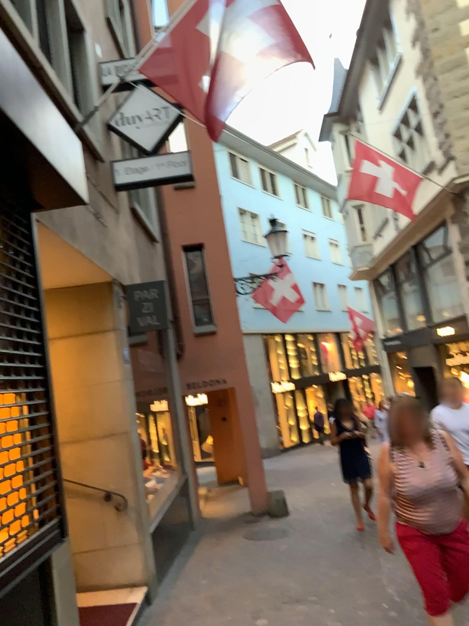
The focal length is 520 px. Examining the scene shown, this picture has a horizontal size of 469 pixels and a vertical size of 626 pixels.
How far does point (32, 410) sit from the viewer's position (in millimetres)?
2807

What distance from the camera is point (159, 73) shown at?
443cm

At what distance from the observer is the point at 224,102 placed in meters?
3.82

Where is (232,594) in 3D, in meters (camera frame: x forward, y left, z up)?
(4.65, 0.01, -2.55)

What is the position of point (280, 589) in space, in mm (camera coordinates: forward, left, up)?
(4582, -416, -2474)

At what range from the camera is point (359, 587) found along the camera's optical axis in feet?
14.3

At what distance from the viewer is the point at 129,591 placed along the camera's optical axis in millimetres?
4277

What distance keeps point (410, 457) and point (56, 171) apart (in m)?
2.57

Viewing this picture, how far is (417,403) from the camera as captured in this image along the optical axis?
10.3 feet

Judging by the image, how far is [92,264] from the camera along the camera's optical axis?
14.7 ft

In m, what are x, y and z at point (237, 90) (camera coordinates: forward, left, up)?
(3.76, -0.03, 1.55)

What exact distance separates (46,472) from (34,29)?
9.85 feet

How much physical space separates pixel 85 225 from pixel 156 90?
51.1 inches

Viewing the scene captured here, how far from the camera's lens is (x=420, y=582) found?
3014 mm

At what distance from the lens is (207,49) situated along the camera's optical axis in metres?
4.32

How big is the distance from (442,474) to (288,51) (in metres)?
3.08
